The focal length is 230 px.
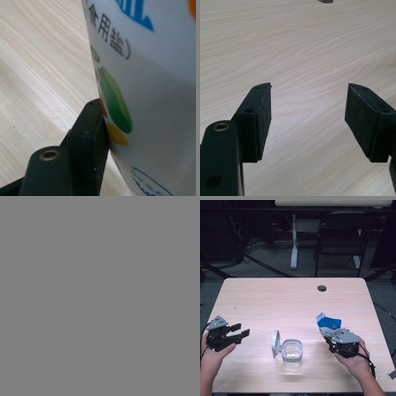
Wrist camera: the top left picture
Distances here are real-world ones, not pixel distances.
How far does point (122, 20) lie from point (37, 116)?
163 millimetres

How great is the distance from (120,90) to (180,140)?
0.02 m

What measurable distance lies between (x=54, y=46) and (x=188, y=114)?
0.23m

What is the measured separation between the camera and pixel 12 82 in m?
0.22

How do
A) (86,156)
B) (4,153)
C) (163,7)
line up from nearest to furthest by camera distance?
(163,7) < (86,156) < (4,153)

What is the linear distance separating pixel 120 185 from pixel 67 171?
121 mm

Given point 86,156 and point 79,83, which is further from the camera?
point 79,83

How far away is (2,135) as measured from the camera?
184mm

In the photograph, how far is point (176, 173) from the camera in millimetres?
64

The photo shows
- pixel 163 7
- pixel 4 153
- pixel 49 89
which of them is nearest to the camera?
pixel 163 7

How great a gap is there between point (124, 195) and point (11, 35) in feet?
0.63

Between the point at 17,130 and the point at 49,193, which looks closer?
the point at 49,193

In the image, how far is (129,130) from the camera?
67 millimetres

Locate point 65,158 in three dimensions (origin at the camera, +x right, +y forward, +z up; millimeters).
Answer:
(-9, 70, -18)

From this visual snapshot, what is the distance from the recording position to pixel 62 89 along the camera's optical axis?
0.22 m

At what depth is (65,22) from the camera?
28.7 centimetres

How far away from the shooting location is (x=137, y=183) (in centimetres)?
8.2

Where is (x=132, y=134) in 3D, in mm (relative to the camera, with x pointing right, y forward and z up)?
(10, 67, -11)

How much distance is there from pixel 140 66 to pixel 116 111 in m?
0.02

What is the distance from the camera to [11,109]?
7.84 inches

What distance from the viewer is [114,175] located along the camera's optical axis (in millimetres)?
177

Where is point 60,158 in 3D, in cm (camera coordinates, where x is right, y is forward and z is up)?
(-1.1, 7.1, -1.8)

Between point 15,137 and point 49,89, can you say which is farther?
point 49,89
